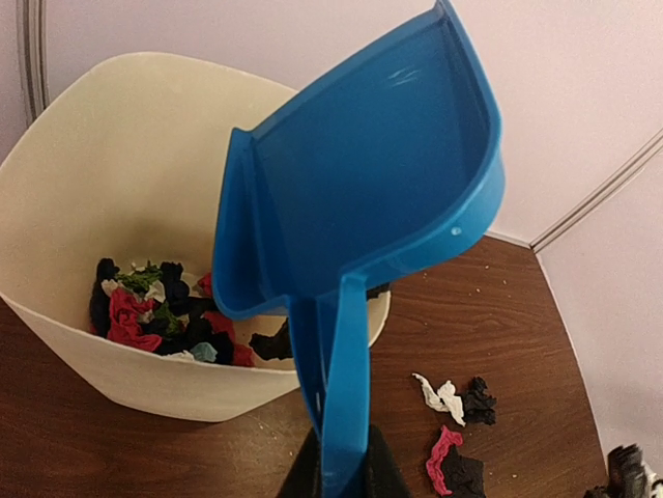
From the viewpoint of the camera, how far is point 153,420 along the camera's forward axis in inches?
11.71

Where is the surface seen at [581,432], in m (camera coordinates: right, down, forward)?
(0.531, 0.379, 0.577)

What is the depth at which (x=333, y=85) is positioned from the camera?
13.6 cm

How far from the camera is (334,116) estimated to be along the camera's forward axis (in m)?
0.130

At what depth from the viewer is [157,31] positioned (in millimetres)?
346

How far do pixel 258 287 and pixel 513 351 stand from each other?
0.625 metres

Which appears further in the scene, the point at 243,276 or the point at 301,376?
the point at 243,276

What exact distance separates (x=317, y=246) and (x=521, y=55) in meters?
0.544

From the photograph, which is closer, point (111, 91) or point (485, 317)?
point (111, 91)

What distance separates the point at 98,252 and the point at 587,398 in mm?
960

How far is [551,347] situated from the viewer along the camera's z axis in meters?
0.679

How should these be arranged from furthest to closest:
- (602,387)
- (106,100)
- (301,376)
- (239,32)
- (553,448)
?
1. (602,387)
2. (553,448)
3. (239,32)
4. (106,100)
5. (301,376)

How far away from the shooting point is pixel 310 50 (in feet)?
1.362

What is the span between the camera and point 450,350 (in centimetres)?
53.5

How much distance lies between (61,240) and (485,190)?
0.253 meters

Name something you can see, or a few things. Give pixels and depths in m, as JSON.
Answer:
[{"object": "white scrap", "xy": [440, 394], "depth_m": 0.469}, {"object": "black scrap", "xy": [479, 398], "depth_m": 0.489}, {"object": "blue dustpan", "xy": [363, 176], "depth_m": 0.112}]

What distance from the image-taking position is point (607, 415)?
1.984 ft

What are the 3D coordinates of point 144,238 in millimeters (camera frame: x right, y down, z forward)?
(-195, -21, 311)
